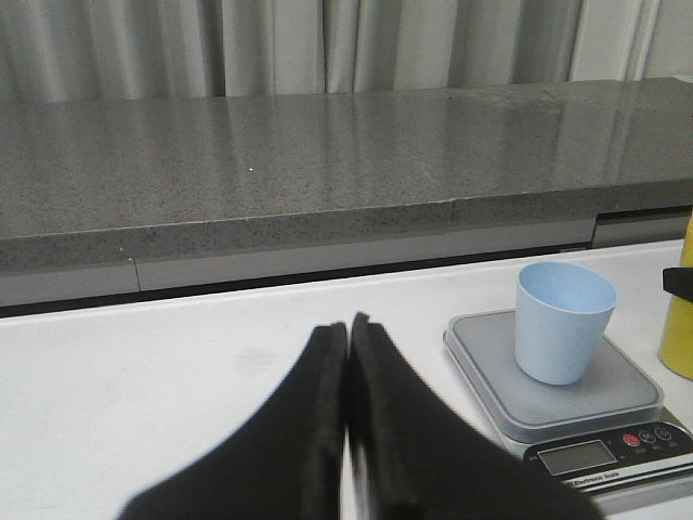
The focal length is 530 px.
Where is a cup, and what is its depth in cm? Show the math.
Location: (564, 347)
Edges: (532, 376), (576, 266)
Span in pixels = √((576 - 532)² + (376 - 266)²) = 118 px
Physical span ≈ 10.0 cm
Distance = focal length × physical span / span in pixels = 530 × 10.0 / 118 = 44.9 cm
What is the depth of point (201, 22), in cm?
107.1
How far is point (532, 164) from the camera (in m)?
0.759
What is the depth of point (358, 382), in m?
0.100
